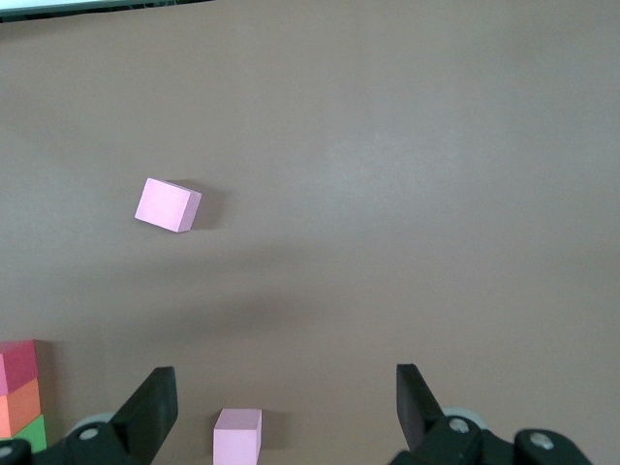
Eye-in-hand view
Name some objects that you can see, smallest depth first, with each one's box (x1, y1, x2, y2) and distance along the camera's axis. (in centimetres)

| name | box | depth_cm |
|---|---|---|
| pink cube | [135, 178, 202, 232] | 51.4 |
| pink cube | [213, 409, 262, 465] | 53.6 |

